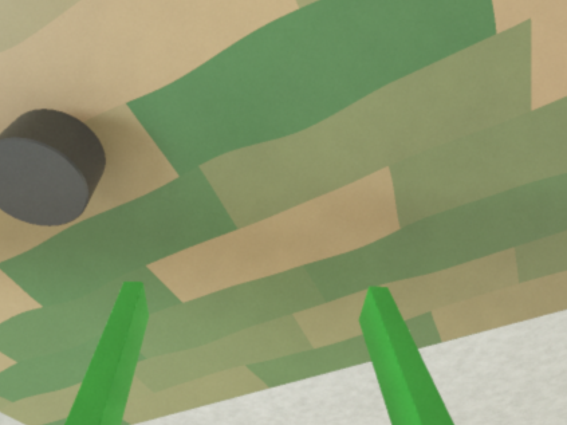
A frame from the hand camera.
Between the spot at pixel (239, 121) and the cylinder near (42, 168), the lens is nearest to the cylinder near (42, 168).
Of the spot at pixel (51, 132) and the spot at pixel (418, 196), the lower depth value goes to the spot at pixel (51, 132).
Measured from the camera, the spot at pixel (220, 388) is 11.9 inches away.
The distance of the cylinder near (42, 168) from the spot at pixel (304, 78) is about 4.3 inches.
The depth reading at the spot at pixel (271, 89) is 6.1 inches.
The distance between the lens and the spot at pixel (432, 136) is 7.0 inches.
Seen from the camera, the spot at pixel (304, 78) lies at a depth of 6.0 inches.
